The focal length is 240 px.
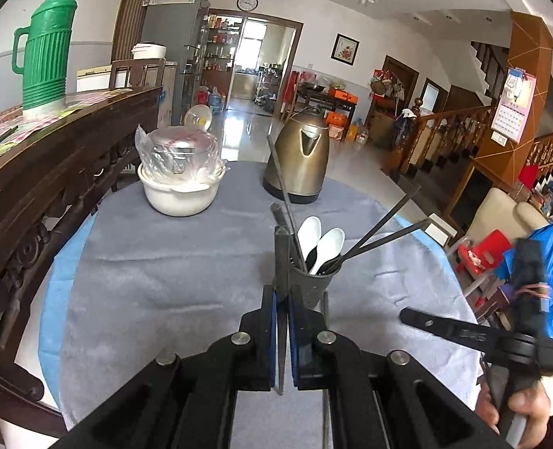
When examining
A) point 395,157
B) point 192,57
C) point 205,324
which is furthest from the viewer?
point 395,157

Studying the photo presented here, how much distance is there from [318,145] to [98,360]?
0.57 metres

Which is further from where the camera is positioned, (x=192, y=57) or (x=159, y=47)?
(x=192, y=57)

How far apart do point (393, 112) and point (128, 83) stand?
16.171 ft

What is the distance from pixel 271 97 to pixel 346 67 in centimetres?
164.6

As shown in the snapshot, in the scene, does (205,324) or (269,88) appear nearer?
(205,324)

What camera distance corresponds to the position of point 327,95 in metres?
3.56

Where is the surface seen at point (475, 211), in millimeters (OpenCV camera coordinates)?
(1960, -149, 1737)

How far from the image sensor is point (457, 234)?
1737mm

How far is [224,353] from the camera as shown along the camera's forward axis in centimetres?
7.1

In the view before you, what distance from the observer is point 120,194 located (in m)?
0.46

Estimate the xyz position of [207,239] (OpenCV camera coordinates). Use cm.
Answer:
(-12.5, 2.6, 41.9)

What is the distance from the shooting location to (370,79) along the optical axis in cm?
388.3

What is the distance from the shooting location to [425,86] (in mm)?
3916

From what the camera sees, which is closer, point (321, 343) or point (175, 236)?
point (321, 343)

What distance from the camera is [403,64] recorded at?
3639 mm

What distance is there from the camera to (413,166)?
2845 millimetres

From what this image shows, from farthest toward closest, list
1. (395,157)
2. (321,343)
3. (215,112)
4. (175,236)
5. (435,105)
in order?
(435,105) → (215,112) → (395,157) → (175,236) → (321,343)

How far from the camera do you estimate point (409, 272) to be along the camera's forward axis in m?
0.47

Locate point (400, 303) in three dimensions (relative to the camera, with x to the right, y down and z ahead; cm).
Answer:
(23.5, 14.8, 39.0)

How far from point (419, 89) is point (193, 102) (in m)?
4.67

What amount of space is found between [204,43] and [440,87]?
507.4 centimetres

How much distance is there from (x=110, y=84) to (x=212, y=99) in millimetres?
2790
